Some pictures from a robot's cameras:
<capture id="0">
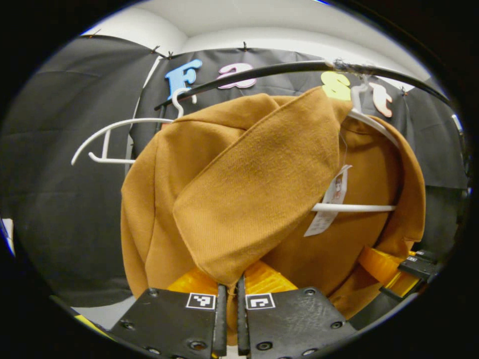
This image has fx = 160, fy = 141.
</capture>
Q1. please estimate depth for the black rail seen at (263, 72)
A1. Roughly 6.4 in.

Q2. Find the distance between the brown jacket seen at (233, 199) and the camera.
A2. Roughly 3.4 in.

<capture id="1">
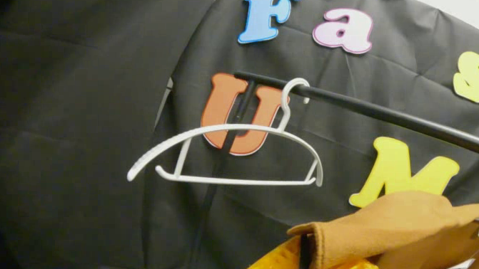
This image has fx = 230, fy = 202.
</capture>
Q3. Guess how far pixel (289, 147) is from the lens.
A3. Roughly 30.1 in.

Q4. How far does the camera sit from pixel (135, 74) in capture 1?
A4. Roughly 31.1 in.

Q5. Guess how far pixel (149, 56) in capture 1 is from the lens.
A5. Roughly 31.8 in.

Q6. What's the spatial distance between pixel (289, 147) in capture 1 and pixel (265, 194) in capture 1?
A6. Roughly 8.2 in.

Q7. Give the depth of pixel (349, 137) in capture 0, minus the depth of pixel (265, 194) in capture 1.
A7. -25.9 in.

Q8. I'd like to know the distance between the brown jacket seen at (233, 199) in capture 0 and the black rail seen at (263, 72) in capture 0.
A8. Roughly 7.5 in.

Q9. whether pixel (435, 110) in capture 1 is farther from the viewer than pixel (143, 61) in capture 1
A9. No.

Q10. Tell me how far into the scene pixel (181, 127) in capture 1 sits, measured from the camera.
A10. Roughly 37.0 in.

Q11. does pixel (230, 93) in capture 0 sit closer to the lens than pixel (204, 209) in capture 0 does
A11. No.

